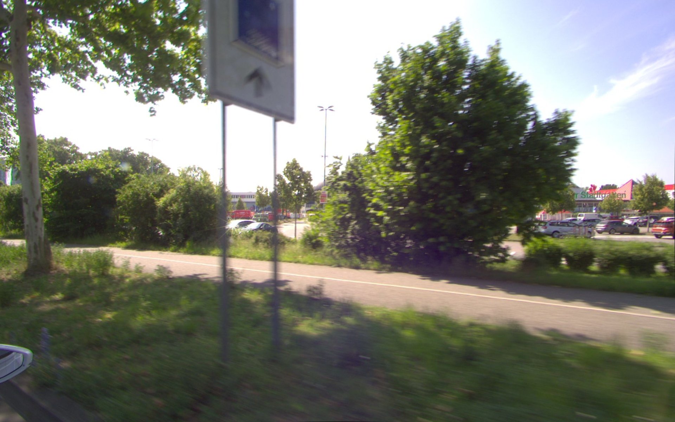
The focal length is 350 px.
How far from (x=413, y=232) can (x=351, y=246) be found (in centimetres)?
275

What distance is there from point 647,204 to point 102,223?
50.1 m

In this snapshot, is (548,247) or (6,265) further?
(548,247)

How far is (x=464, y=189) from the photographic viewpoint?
902 cm

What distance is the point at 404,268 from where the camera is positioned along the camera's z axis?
9.62 metres

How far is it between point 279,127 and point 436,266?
7.16m

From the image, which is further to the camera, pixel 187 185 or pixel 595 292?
pixel 187 185

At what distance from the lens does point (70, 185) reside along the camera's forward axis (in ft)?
68.0

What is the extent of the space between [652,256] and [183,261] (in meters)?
15.4

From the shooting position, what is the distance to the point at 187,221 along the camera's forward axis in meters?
16.1

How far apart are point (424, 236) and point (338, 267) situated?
2.72 m

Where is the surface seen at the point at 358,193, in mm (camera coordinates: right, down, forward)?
(721, -805, 12198)

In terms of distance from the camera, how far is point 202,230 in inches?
658

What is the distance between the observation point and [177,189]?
52.8 ft

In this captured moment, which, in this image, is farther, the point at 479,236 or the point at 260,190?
the point at 260,190

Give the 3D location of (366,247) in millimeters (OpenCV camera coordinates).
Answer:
(942, 959, 11385)

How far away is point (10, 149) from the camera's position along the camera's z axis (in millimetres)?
19383

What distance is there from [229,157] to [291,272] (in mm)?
6804

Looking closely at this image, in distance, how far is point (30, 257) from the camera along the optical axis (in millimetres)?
9460

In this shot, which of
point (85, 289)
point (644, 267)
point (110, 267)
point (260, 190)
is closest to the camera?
point (85, 289)

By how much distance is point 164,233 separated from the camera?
53.3ft

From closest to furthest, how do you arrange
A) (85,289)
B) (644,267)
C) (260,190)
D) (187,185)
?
(85,289)
(644,267)
(187,185)
(260,190)

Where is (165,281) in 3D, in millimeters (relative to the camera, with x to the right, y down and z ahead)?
(-3895, 1399, 7809)
